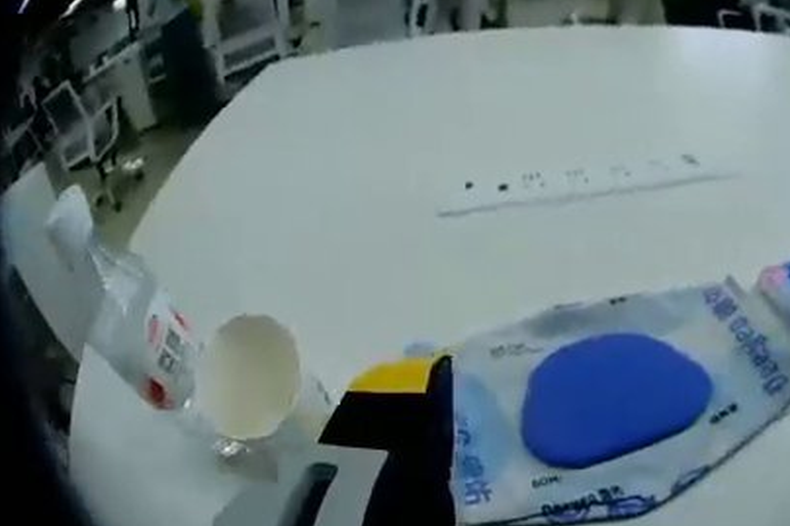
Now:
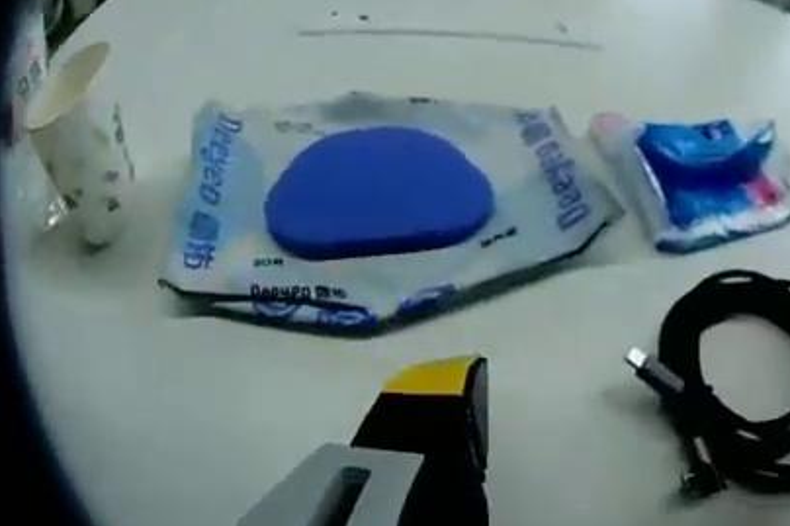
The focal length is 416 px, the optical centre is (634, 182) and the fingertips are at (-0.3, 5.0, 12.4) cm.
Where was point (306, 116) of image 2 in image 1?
[515, 337]
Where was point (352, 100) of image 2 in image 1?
[556, 314]
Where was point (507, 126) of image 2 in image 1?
[699, 307]
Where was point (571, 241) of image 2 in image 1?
[778, 404]
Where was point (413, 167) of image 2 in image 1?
[634, 369]
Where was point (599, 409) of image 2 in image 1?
out of view
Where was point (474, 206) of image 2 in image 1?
[697, 393]
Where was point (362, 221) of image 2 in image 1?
[616, 431]
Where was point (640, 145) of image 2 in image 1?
out of view
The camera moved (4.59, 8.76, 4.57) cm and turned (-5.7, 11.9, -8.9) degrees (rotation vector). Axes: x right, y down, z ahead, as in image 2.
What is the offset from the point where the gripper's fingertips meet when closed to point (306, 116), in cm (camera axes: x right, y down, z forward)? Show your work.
Match in image 1: (515, 337)
Lens distortion: too large to triangulate
Estimated depth ~ 16.7 cm
Right of the camera ~ -17.4 cm
Down from the camera ~ -3.5 cm
From the fingertips = (right, down, depth) - fingertips = (-17.4, -3.5, 16.7) - (-0.3, 5.0, 12.4) = (-17.1, -8.5, 4.3) cm
Between the fingers? no
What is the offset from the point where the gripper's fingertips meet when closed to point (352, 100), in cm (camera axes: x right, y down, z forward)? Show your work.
Match in image 1: (556, 314)
Lens distortion: too large to triangulate
Estimated depth ~ 18.3 cm
Right of the camera ~ -15.2 cm
Down from the camera ~ -4.4 cm
From the fingertips = (right, down, depth) - fingertips = (-15.2, -4.4, 18.3) - (-0.3, 5.0, 12.4) = (-14.9, -9.4, 5.9) cm
Between the fingers? no
